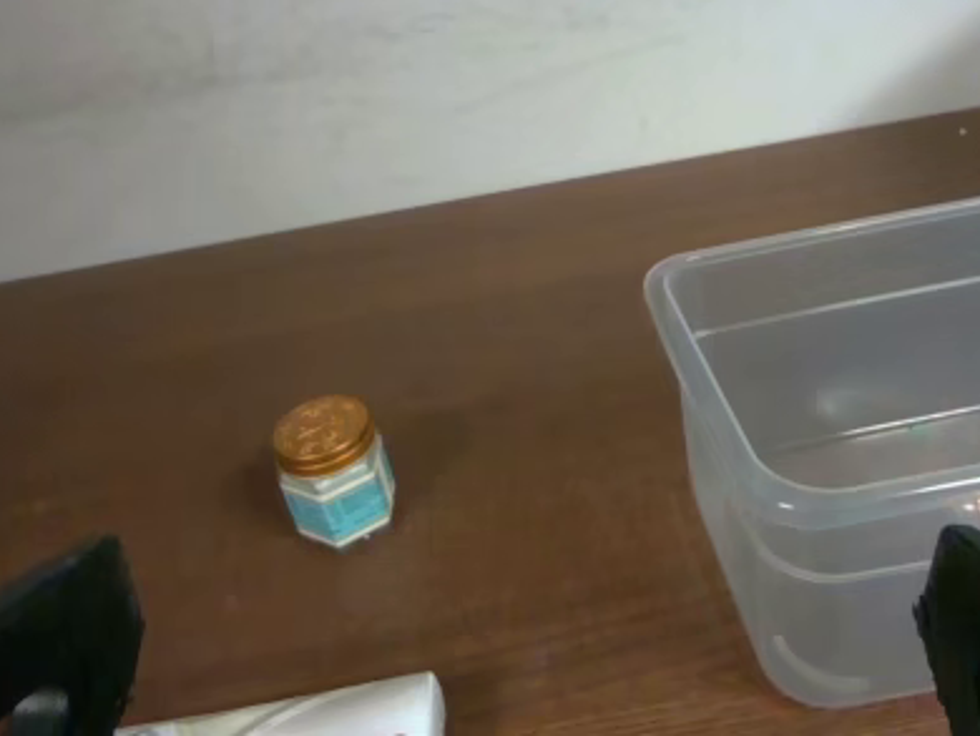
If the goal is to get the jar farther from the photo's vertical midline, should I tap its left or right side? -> right
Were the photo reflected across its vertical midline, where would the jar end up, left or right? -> right
